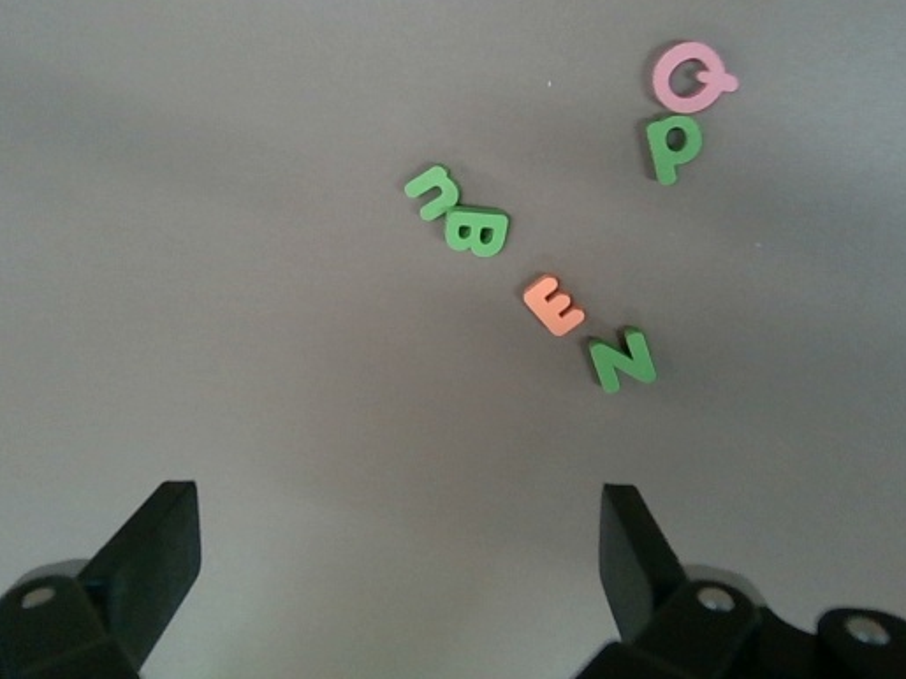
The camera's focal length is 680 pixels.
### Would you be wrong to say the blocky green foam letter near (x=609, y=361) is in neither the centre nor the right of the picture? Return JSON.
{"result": "yes"}

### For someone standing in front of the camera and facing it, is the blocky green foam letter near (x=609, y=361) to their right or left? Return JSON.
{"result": "left"}

